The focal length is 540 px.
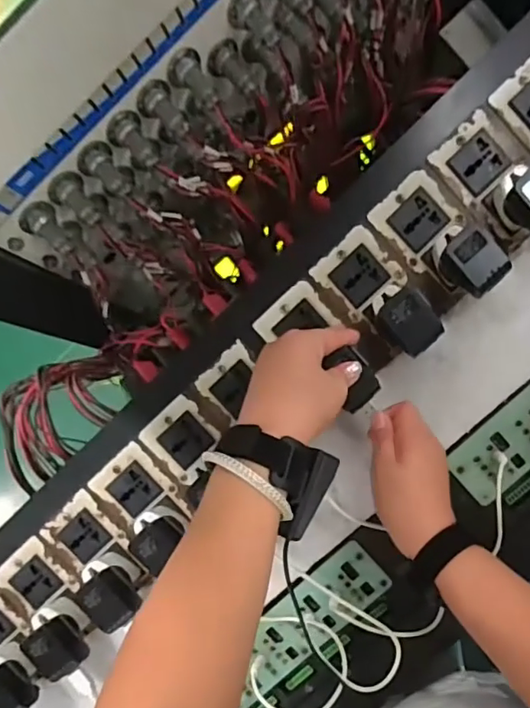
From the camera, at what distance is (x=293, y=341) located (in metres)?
0.402

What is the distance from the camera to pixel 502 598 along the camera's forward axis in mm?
330

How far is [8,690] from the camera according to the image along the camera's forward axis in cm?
48.6

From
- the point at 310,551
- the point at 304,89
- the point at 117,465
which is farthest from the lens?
the point at 304,89

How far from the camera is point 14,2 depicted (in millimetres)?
330

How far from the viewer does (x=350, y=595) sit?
1.574ft

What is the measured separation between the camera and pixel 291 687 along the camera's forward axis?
0.493 m

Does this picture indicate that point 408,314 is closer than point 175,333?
Yes

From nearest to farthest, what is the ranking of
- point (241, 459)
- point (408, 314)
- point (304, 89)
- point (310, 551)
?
point (241, 459) < point (408, 314) < point (310, 551) < point (304, 89)

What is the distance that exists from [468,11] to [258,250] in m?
0.378

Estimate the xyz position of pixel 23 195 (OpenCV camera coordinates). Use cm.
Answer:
(-17.9, -11.1, 49.3)

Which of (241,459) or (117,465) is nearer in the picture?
(241,459)

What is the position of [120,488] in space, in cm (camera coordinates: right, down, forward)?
(-13.5, 13.7, 53.7)

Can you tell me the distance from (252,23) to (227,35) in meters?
0.025

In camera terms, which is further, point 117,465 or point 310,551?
point 117,465

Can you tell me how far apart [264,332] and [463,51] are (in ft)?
1.388

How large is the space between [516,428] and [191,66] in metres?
0.402

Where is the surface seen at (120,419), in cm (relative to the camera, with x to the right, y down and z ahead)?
(-13.7, 7.3, 56.3)

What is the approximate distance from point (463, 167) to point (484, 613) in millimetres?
374

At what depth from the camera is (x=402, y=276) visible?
0.496 m

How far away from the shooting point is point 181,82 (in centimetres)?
50.5

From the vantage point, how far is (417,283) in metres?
0.495

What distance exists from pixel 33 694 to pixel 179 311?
15.80 inches
